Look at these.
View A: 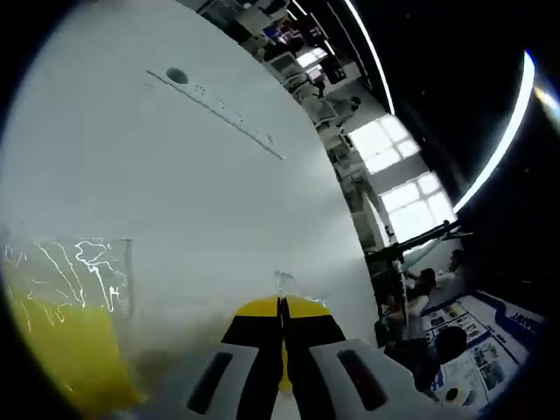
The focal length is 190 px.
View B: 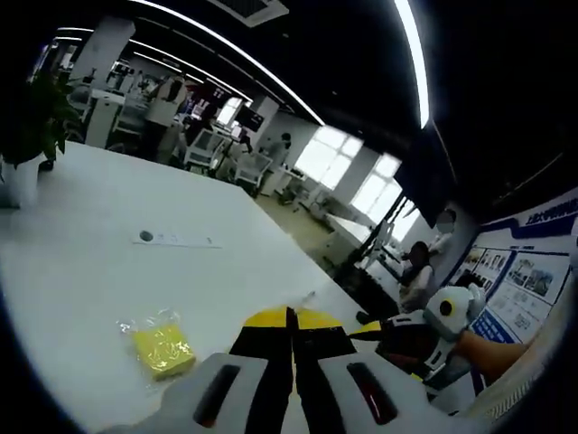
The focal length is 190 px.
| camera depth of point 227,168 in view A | 217 millimetres |
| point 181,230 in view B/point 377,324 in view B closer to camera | point 377,324 in view B |
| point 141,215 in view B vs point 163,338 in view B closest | point 163,338 in view B |
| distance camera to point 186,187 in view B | 785 millimetres |
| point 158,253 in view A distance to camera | 112 millimetres |
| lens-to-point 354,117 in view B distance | 4343 millimetres |
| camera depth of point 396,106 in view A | 4024 millimetres |
